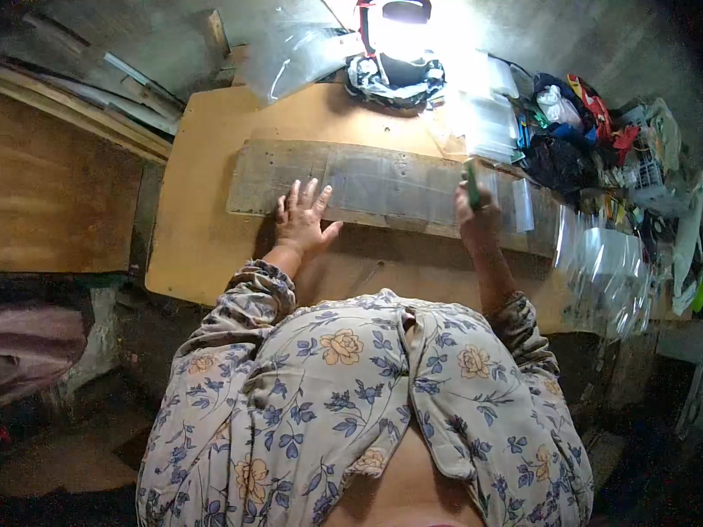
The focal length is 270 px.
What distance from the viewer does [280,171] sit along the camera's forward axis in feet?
1.605

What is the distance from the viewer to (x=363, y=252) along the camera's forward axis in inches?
19.38

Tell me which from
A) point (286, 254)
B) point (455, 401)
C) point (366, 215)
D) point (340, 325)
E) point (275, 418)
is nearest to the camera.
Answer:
point (275, 418)

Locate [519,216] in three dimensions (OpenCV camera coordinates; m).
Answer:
(0.347, -0.094, 0.474)

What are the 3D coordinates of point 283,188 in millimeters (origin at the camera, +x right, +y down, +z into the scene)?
(-126, -142, 486)

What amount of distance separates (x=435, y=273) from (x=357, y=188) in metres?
0.211

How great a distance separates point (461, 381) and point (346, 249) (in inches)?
13.22

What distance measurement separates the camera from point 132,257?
5.127 ft

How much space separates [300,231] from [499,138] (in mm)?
504

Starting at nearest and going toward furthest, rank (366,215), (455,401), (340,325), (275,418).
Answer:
(275,418)
(455,401)
(340,325)
(366,215)

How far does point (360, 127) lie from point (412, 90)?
14.9cm

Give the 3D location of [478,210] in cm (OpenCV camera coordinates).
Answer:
(18.0, -7.3, 34.8)

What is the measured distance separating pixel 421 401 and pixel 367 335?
73 millimetres

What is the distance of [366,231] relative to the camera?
1.601ft

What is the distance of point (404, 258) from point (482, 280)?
0.156 metres

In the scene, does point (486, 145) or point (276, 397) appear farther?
point (486, 145)

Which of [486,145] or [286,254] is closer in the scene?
[286,254]

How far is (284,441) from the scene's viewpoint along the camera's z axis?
149 millimetres

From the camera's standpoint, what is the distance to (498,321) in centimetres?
32.9

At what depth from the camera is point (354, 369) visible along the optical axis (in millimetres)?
202

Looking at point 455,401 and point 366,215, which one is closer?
point 455,401

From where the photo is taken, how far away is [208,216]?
0.498 m

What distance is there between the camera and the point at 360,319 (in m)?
0.248
